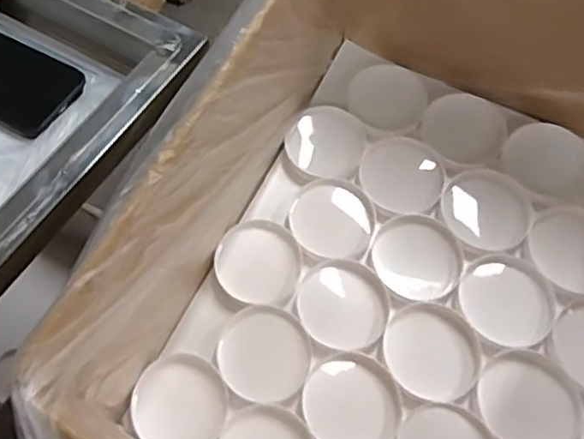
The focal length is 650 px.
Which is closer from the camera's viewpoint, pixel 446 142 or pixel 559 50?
pixel 559 50

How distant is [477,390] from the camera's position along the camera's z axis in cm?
55.7

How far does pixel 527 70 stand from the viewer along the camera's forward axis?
62.7 centimetres

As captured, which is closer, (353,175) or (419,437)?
(419,437)

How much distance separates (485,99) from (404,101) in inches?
3.58

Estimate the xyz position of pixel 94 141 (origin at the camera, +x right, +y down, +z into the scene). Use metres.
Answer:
(-0.145, -0.057, 0.461)

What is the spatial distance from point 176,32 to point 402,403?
13.85 inches

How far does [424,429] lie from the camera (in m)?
0.542

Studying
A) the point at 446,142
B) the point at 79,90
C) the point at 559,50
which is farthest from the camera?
the point at 446,142

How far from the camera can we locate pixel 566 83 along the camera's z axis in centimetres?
61.5

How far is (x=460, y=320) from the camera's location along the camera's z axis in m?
0.572

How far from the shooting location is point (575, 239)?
0.606 metres

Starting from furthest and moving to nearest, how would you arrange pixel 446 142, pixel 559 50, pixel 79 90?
pixel 446 142
pixel 559 50
pixel 79 90

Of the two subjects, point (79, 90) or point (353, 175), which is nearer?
point (79, 90)

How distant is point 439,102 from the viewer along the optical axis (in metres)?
0.650

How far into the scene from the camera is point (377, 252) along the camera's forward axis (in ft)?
1.988

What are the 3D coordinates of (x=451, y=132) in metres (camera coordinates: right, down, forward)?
(0.155, -0.088, 0.648)

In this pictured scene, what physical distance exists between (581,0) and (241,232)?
1.121 feet

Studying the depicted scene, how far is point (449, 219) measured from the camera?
2.024 ft

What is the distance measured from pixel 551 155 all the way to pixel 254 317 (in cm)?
31.7

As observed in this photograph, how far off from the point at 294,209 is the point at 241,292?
0.090 meters

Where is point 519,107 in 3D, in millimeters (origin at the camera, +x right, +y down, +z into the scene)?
(227, -115, 666)

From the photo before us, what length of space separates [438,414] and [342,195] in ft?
0.649
